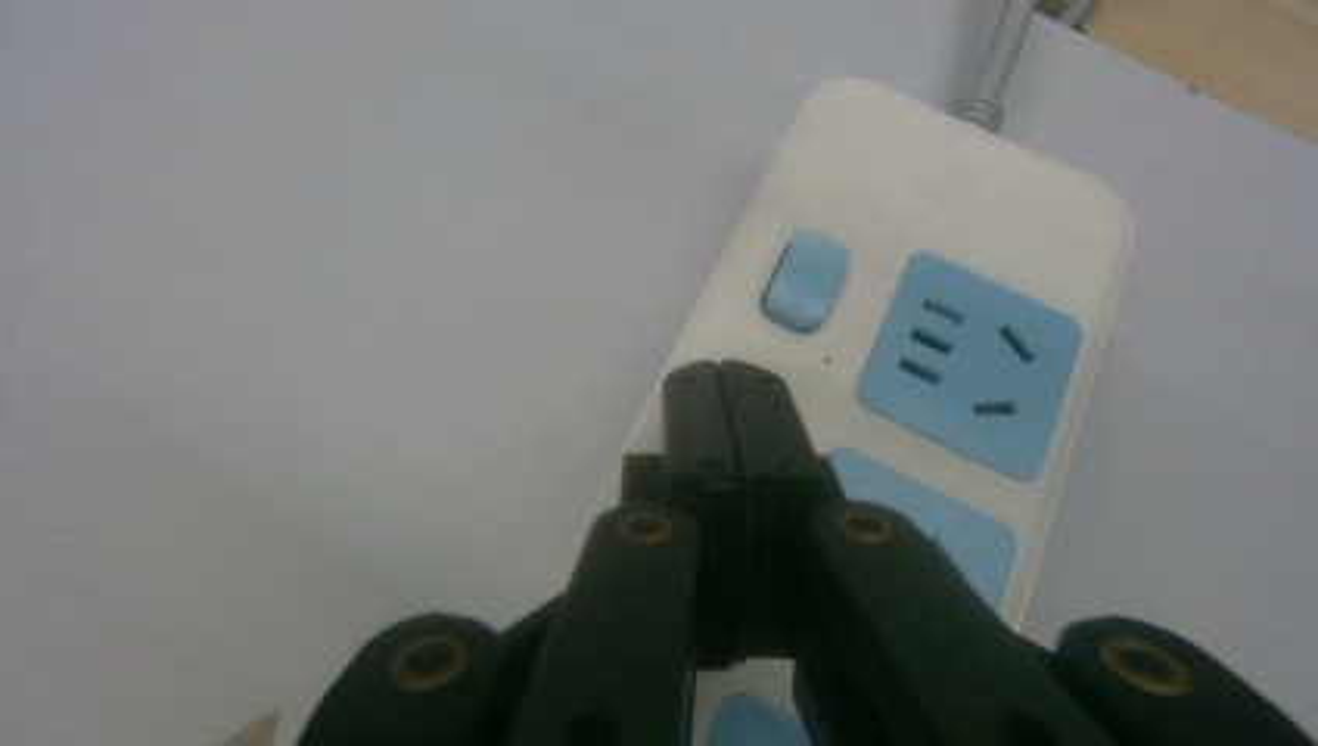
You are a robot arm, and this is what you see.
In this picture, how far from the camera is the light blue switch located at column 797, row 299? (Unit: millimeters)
125 mm
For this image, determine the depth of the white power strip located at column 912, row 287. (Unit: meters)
0.13 m
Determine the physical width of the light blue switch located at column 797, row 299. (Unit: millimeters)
12 mm
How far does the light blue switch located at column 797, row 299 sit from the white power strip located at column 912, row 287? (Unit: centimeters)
2 cm
